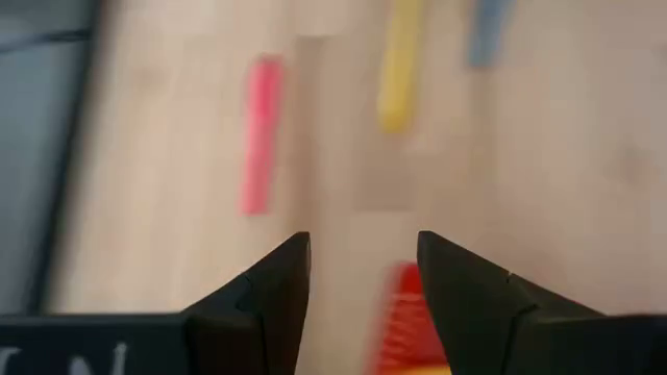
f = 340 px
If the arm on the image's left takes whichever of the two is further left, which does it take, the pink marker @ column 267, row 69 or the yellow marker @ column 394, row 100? the pink marker
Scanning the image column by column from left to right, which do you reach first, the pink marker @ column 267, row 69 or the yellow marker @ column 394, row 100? the pink marker
